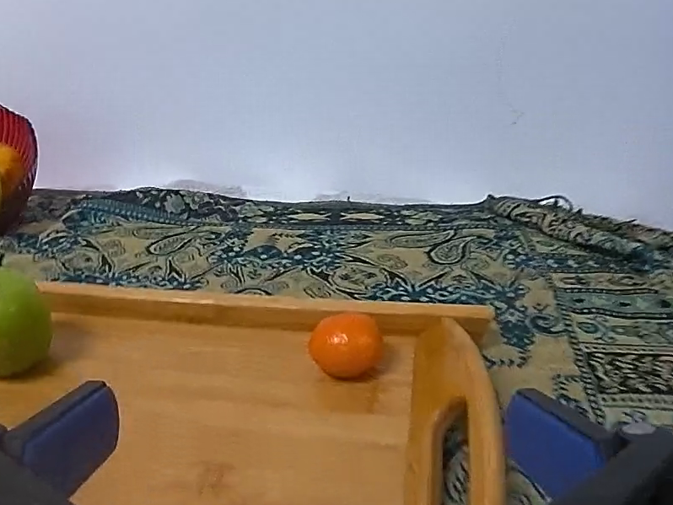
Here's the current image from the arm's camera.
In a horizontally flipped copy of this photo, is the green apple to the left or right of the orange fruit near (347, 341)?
right
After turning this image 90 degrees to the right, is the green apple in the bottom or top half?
top
